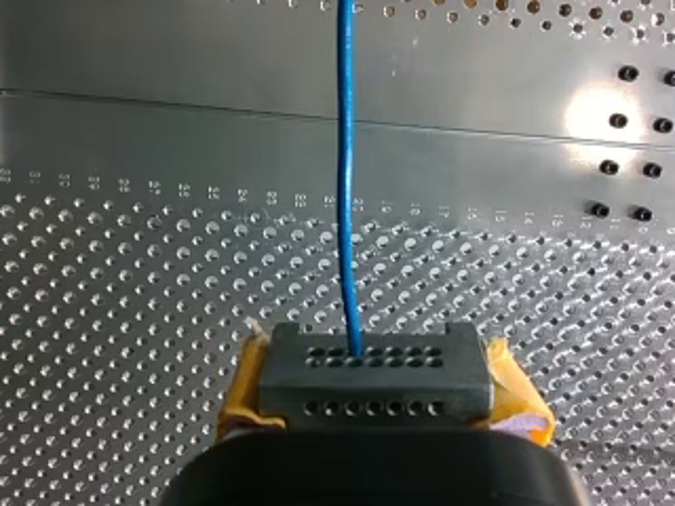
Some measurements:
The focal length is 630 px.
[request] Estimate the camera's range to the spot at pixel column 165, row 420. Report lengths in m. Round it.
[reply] Depth: 0.49 m.
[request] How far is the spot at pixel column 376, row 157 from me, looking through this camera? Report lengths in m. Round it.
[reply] Its depth is about 0.43 m.
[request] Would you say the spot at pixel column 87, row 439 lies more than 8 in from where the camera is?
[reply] Yes.
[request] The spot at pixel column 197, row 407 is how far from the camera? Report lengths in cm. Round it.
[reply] 49 cm from the camera.
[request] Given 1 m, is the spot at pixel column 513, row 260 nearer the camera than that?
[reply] Yes.
